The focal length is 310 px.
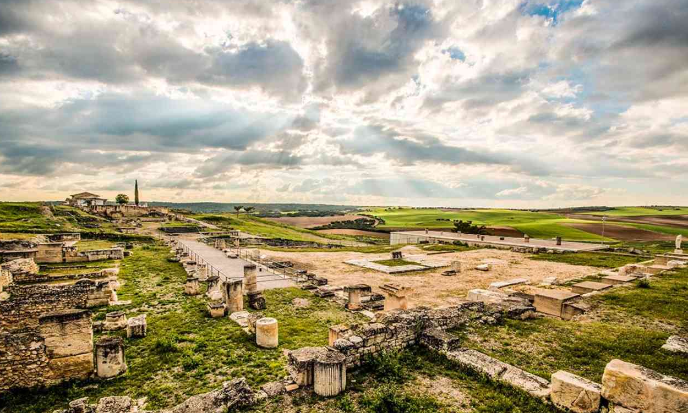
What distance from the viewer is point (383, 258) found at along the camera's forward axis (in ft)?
87.0

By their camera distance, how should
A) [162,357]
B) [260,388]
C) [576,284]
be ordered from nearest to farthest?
[260,388], [162,357], [576,284]

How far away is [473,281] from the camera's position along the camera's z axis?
58.0ft

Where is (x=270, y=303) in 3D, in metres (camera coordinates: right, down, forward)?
(-3.20, 4.26, 13.53)

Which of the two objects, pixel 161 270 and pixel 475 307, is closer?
pixel 475 307

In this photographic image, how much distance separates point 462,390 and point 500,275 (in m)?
15.5

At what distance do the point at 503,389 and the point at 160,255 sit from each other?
25.8m

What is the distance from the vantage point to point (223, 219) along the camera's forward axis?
61322mm

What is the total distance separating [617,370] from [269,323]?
25.7ft

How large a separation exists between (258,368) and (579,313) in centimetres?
1039

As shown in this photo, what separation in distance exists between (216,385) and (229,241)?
92.6 feet

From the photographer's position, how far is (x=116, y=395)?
6817 millimetres

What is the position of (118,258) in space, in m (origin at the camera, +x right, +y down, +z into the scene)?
(-16.54, 3.85, 22.98)

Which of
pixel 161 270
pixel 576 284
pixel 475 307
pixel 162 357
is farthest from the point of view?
pixel 161 270

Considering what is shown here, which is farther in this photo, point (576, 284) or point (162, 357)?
point (576, 284)

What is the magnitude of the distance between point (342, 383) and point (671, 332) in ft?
31.6

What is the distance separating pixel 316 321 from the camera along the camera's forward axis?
37.5ft

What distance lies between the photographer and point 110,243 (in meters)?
30.4

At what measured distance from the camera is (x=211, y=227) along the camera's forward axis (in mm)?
46953

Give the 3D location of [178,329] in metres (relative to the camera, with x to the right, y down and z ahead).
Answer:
(-5.53, 4.12, 10.41)

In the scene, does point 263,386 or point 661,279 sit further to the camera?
point 661,279

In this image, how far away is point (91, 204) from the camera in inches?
2769

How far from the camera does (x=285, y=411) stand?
553 cm
